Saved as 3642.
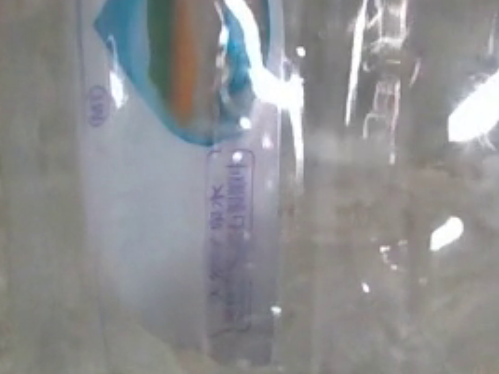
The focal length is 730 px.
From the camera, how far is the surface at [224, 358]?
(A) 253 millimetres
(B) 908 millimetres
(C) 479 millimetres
(A) 253 millimetres
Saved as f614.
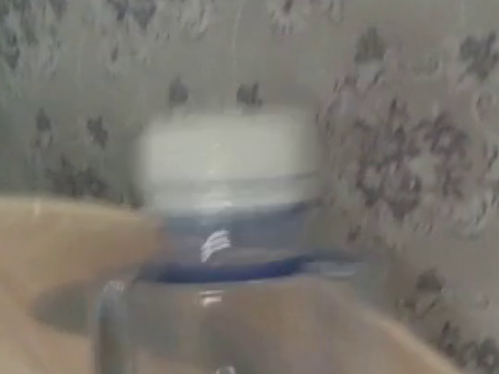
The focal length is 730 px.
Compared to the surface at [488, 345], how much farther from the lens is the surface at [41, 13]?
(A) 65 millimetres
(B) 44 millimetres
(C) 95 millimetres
(B) 44 millimetres
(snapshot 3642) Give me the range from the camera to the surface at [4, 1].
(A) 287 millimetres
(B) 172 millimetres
(A) 287 millimetres
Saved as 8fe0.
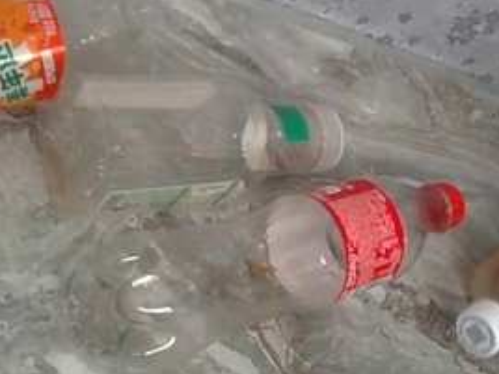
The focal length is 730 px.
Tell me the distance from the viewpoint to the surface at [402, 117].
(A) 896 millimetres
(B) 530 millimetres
(B) 530 millimetres
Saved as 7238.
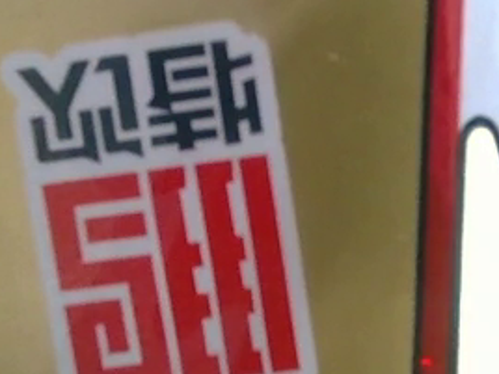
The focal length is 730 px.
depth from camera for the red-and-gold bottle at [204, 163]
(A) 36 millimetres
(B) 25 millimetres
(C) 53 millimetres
(C) 53 millimetres
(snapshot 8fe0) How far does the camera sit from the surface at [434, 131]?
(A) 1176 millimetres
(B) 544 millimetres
(B) 544 millimetres
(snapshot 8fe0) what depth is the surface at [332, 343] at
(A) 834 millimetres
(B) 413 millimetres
(B) 413 millimetres
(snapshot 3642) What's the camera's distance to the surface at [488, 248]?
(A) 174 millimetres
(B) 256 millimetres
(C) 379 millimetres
(B) 256 millimetres
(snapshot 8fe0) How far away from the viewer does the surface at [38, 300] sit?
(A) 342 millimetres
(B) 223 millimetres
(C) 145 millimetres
(A) 342 millimetres
